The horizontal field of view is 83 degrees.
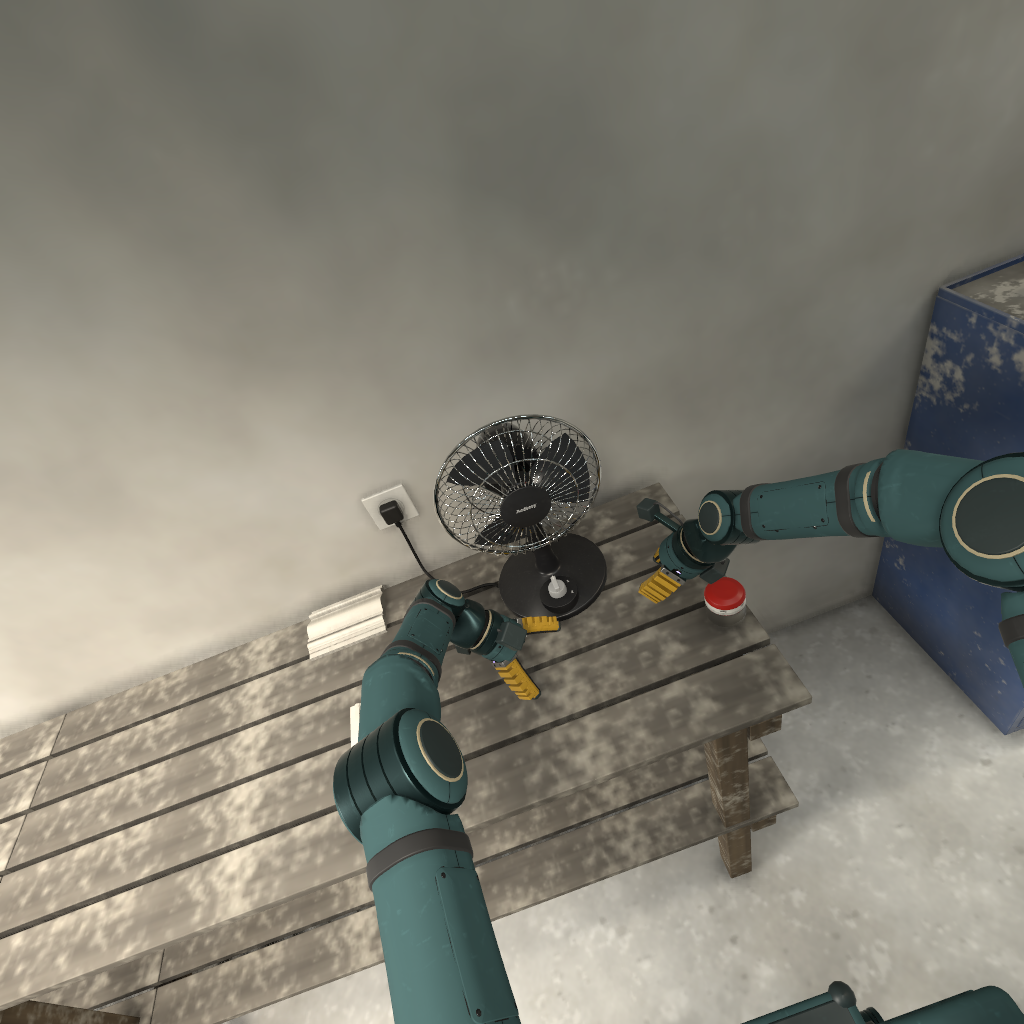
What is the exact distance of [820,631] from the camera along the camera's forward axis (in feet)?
5.563

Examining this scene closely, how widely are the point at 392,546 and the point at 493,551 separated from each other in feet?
0.982

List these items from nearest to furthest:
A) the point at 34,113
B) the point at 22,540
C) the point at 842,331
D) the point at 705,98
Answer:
the point at 34,113 → the point at 705,98 → the point at 22,540 → the point at 842,331

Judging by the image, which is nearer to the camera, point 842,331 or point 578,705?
point 578,705

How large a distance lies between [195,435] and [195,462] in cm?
5.3

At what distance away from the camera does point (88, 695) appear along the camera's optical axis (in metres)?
1.247

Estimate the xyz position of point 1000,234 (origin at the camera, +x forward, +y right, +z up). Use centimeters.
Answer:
(104.6, 88.3, 50.2)

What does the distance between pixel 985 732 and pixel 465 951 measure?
1.562 m

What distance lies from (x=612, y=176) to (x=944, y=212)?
2.028ft

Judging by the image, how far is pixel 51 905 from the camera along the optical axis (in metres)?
0.931

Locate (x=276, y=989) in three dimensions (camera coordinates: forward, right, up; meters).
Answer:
(1.131, -0.460, -0.933)

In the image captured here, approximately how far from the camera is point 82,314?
0.791m

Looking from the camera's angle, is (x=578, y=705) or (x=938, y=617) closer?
(x=578, y=705)

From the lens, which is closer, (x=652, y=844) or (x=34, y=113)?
(x=34, y=113)

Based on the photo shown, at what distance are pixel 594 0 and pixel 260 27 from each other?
39.5 cm

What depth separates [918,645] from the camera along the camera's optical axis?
1588mm

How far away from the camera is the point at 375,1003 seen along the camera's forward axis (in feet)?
4.503

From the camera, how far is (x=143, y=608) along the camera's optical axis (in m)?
1.133

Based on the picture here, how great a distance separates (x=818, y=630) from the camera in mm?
1699

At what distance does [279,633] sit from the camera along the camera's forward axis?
3.990 feet

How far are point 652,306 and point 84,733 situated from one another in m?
1.378

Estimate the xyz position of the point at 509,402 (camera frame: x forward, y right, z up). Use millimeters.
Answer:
(1031, -4, 195)

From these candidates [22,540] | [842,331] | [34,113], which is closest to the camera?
[34,113]
